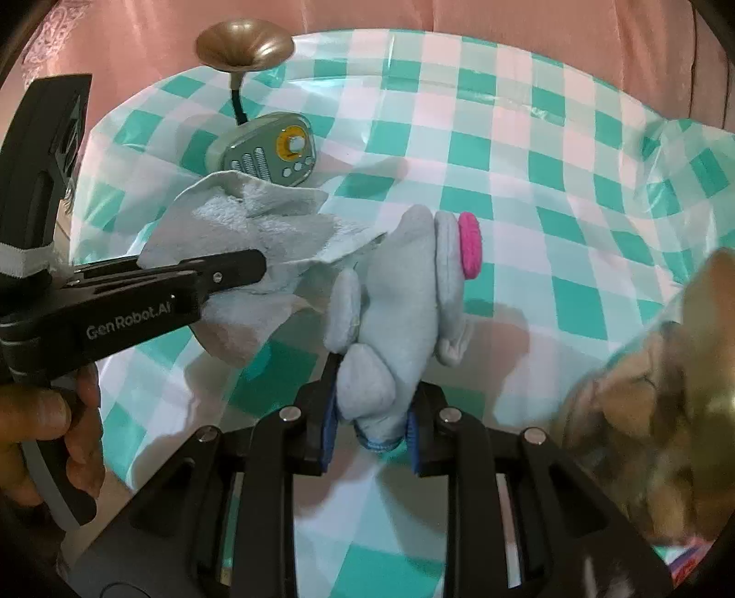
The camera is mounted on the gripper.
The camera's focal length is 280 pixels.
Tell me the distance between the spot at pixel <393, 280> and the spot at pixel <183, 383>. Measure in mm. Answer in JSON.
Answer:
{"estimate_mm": 183}
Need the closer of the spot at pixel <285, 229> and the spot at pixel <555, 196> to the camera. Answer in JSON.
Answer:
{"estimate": "spot at pixel <285, 229>"}
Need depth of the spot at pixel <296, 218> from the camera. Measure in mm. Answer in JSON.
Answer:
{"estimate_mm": 161}
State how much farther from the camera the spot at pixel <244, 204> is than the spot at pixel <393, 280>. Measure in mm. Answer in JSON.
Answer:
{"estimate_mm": 58}
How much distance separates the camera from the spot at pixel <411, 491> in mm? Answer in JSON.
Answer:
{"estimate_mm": 128}
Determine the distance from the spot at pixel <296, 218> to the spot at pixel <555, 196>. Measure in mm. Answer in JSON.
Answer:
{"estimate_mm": 318}
